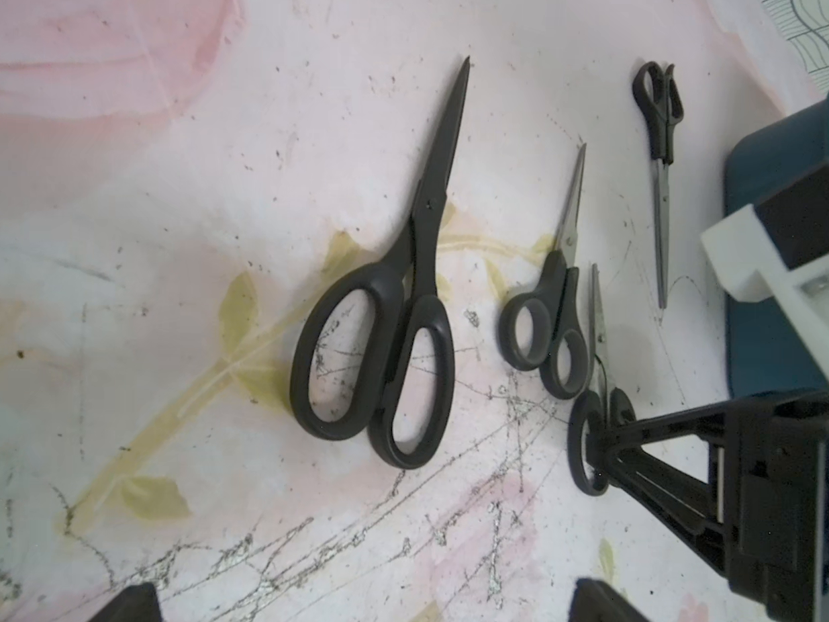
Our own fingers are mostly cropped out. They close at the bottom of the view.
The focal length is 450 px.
Camera view: the black scissors @ <402, 318> left or right of the gripper?
Answer: right
Is the separation between the small scissors @ <662, 102> and the tool tip below 20cm?
Answer: no
How far forward along the gripper's pointing direction does the black scissors @ <402, 318> sit relative to the gripper's fingertips? Report lengths in centimeters.
Answer: 10.3cm
From the hand camera, give the black scissors @ <402, 318>'s vertical offset from the gripper centerline. Report lengths in centimeters.
Answer: up 1.9cm
